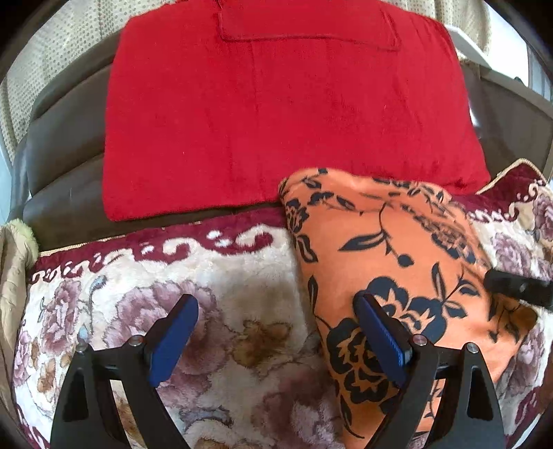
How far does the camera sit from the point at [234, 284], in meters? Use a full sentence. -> In camera coordinates, the point at [234, 284] has a depth of 0.183 meters.
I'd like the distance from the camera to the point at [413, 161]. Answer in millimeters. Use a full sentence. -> From the lens, the point at [413, 161] is about 282 millimeters away.
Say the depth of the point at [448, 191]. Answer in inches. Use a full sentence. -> The estimated depth of the point at [448, 191] from the camera is 11.0 inches.
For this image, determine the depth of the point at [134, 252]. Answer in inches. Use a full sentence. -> The point at [134, 252] lies at roughly 8.5 inches from the camera.
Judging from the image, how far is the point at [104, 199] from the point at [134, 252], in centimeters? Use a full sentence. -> The straight-line distance between the point at [104, 199] and the point at [134, 252] is 13.2 centimeters.
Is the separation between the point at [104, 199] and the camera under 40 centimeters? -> yep
